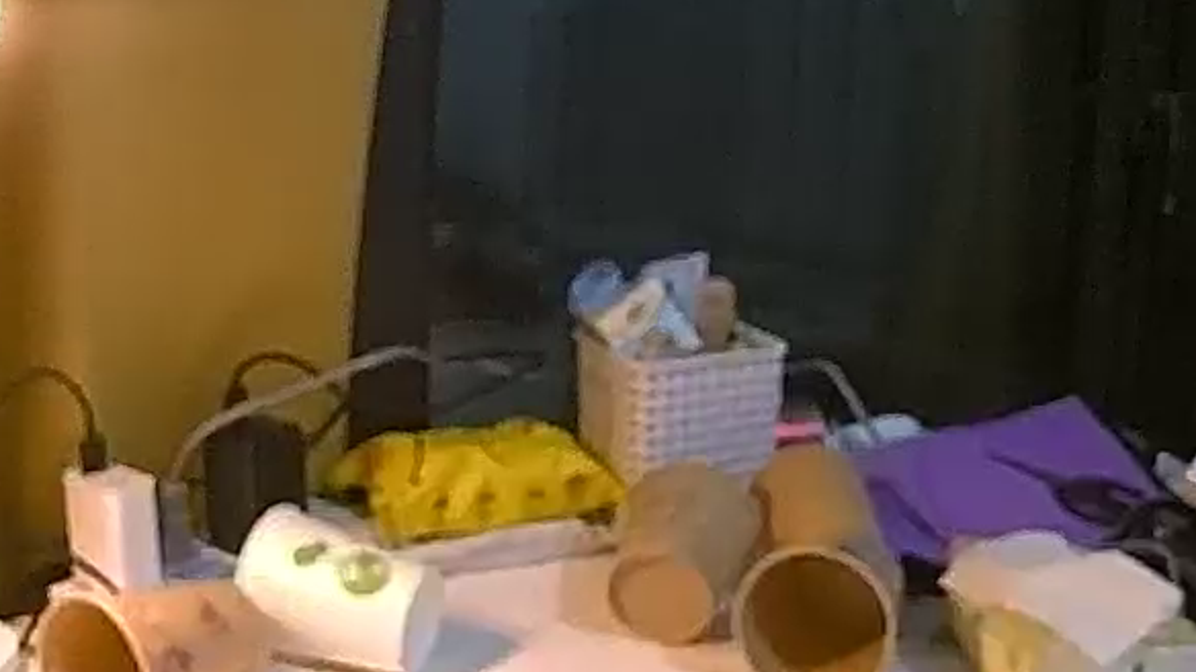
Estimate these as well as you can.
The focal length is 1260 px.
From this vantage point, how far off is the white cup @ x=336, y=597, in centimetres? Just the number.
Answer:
53.7
